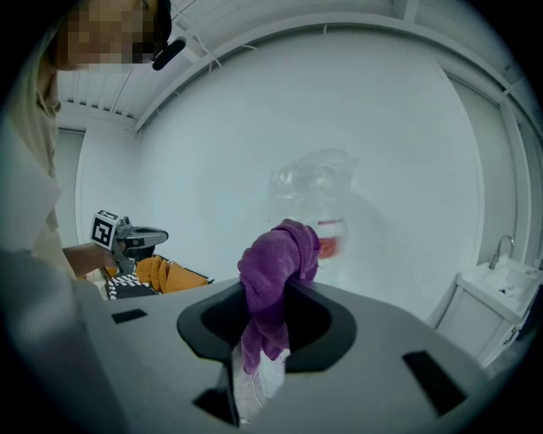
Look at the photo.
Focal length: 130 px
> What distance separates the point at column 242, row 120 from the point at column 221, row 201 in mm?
577 millimetres
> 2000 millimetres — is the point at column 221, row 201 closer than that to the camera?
yes
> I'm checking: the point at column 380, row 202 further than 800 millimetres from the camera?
no
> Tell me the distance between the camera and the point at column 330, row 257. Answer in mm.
314 millimetres
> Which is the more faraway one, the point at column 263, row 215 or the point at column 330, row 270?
the point at column 263, row 215
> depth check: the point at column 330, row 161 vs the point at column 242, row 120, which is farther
the point at column 242, row 120
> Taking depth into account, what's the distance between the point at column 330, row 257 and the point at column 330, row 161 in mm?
260 millimetres
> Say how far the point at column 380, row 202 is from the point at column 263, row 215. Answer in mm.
616 millimetres
